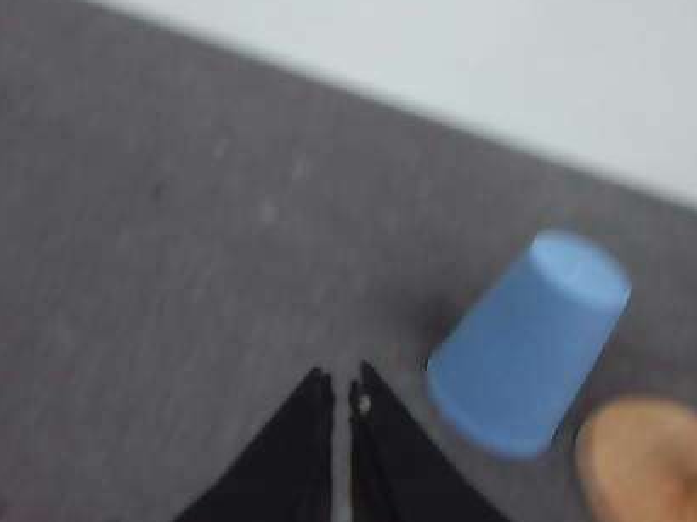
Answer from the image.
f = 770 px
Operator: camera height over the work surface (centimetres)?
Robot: It's 31.0 centimeters up.
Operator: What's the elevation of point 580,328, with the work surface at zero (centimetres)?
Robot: Its height is 9.3 centimeters.
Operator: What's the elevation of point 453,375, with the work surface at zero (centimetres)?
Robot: Its height is 2.1 centimeters.
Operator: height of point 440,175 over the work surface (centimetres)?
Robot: Its height is 0.0 centimeters.
